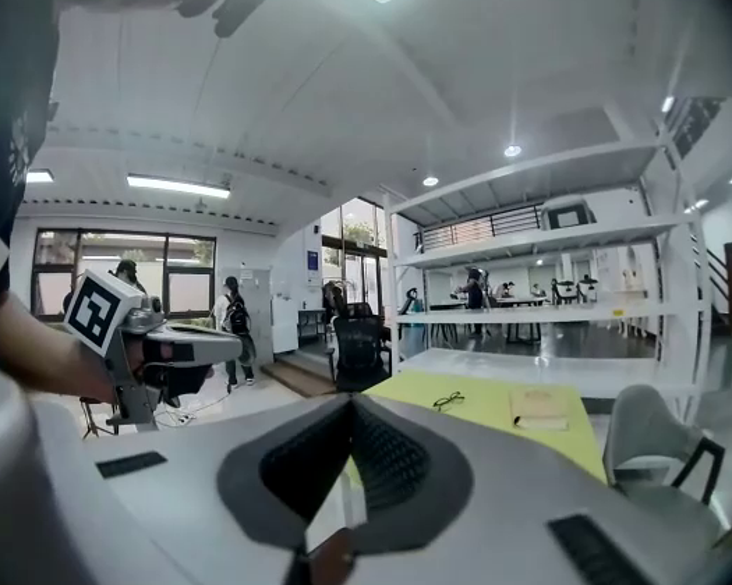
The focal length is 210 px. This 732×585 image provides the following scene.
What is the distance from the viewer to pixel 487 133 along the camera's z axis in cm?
152.0

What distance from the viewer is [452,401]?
26.92 inches

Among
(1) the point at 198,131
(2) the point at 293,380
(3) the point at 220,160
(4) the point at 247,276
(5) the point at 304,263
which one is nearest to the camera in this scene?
(1) the point at 198,131

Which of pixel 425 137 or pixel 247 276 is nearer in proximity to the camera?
pixel 425 137

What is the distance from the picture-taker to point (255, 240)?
12.931 ft

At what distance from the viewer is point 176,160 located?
1.638 m

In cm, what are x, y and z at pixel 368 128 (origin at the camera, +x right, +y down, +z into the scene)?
(4.9, -166.6, 182.7)

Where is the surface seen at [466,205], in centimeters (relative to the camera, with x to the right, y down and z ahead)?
(80.6, -69.1, 153.7)

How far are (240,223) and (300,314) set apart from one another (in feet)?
7.532

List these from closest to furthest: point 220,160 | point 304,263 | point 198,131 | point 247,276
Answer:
point 198,131
point 220,160
point 247,276
point 304,263

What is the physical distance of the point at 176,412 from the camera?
158.9 centimetres

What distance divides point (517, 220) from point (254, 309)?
292.85 inches

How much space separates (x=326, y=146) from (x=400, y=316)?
199.5 cm

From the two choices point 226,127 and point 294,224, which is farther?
point 294,224

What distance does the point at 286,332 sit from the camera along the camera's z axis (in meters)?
3.916

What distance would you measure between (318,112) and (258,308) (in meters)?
3.174

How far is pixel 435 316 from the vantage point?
1.366 meters

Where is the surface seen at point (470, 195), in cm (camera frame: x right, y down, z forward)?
(75.7, -69.2, 136.3)

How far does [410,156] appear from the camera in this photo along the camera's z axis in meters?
2.078

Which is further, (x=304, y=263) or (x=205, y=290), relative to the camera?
(x=304, y=263)

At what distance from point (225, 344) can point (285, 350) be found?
159.71 inches

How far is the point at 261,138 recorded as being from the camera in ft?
5.688

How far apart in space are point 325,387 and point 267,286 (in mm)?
2251
